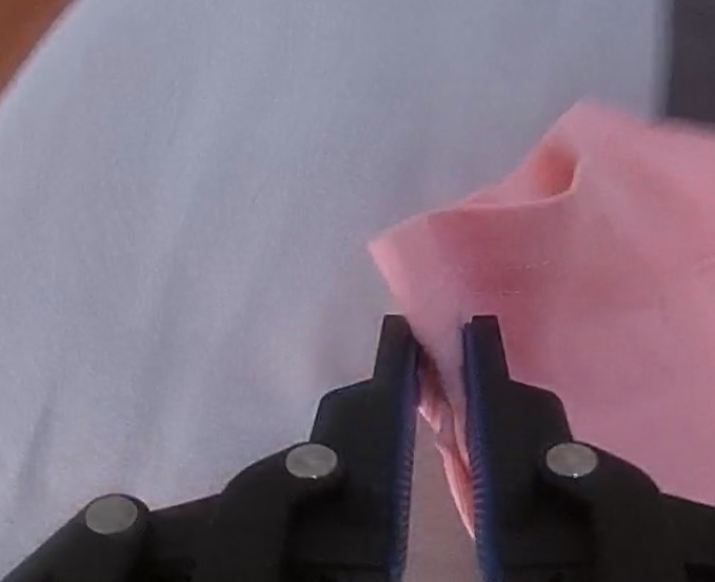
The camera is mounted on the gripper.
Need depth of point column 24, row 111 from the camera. 24.9 cm
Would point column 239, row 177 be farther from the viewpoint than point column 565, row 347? Yep
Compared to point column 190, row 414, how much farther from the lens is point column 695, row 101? 3.7 cm
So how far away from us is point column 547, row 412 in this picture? 9.7 cm
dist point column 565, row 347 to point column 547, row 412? 6.4 cm
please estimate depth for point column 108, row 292 20.5 cm
